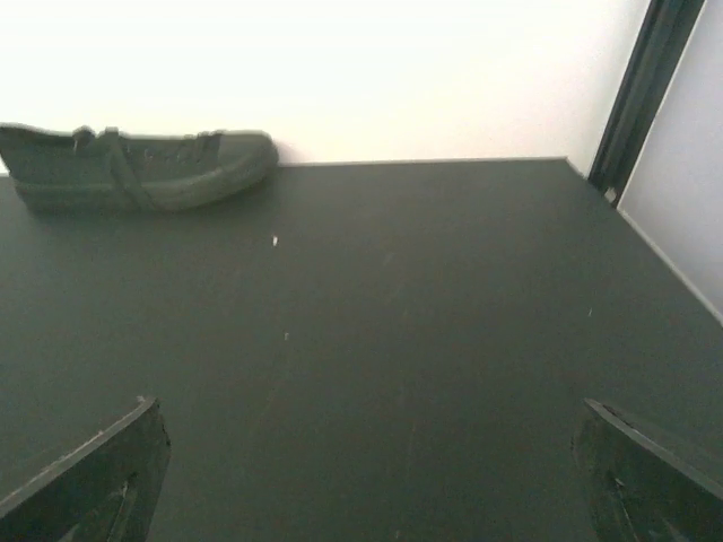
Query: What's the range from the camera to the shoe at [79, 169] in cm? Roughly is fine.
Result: 40
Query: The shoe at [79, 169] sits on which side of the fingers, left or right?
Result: left
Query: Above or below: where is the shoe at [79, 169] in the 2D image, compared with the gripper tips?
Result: above
